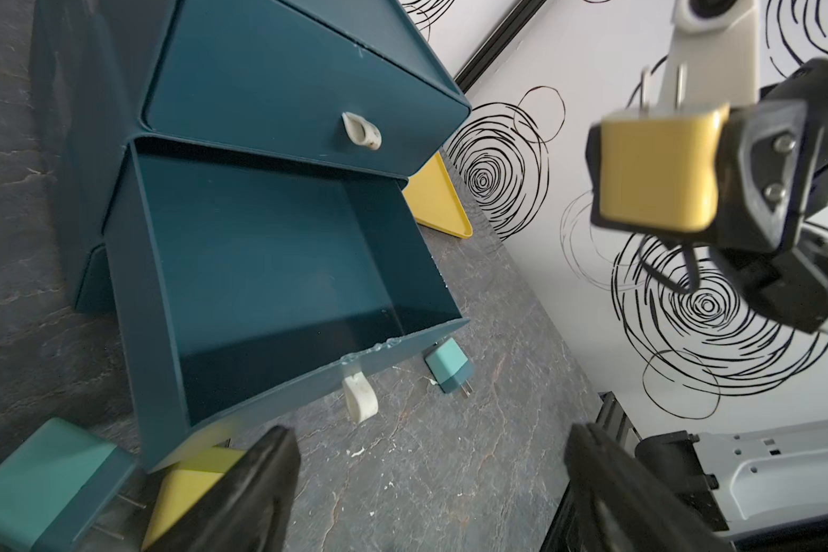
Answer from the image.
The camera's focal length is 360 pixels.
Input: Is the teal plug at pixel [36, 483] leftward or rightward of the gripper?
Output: left
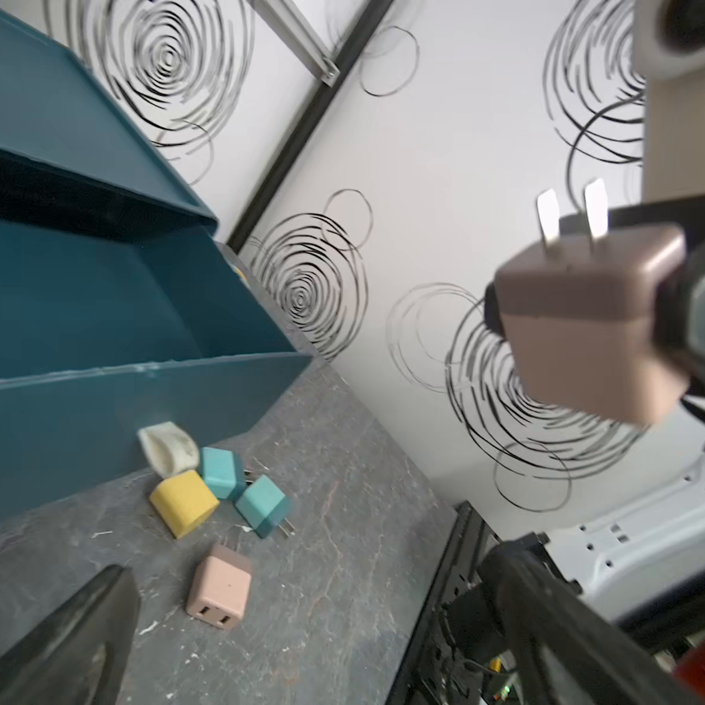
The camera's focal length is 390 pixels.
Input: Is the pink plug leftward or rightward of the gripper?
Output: right
